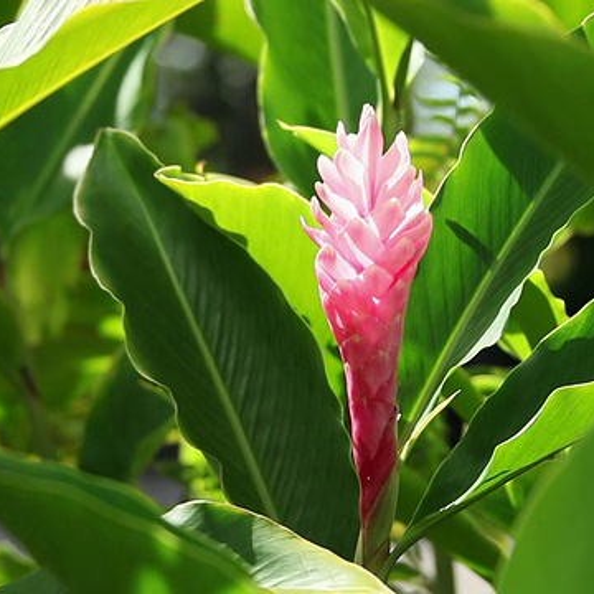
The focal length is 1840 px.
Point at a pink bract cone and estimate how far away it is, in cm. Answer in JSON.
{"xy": [368, 291], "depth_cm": 80.5}
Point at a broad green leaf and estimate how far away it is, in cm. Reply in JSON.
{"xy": [221, 348], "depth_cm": 88.9}
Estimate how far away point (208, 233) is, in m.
0.902
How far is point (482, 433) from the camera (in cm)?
85.6
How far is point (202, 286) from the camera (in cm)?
89.4
